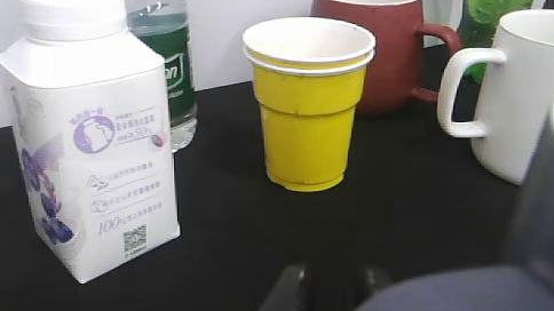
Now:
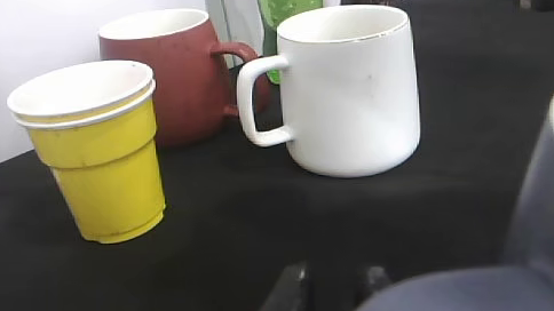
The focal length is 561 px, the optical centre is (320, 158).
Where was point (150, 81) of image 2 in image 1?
[371, 49]
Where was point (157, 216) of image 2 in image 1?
[339, 177]
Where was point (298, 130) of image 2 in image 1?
[491, 129]
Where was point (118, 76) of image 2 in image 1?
[337, 35]
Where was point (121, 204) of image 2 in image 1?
[314, 157]
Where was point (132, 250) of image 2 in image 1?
[313, 203]
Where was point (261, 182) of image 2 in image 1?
[441, 171]
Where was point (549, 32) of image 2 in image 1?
out of view
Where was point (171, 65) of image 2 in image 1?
[376, 35]
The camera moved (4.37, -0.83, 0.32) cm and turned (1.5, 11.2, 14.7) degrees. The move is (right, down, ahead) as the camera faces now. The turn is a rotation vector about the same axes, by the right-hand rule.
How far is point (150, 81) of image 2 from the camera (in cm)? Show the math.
Same point in image 1: (371, 49)
Lens distortion: small
Without the rotation = (371, 49) rotated by (-1.5, -11.2, -14.7) degrees = (235, 68)
Parallax in x = 235 - 150 = 85 px
Pixels from centre = 235 - 320 = -85 px
Depth = (focal length × move right - pixels from centre × move ahead) / parallax = (561 × 4.37 - (-85) × 0.32) / 85 = (2451.57 - (-27.2)) / 85 = 2478.77 / 85 = 29.2 cm
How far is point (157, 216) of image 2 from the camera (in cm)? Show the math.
Same point in image 1: (339, 177)
Lens distortion: small
Without the rotation = (339, 177) rotated by (-1.5, -11.2, -14.7) degrees = (236, 201)
Parallax in x = 236 - 157 = 79 px
Pixels from centre = 236 - 320 = -84 px
Depth = (focal length × move right - pixels from centre × move ahead) / parallax = (561 × 4.37 - (-84) × 0.32) / 79 = (2451.57 - (-26.88)) / 79 = 2478.45 / 79 = 31.4 cm
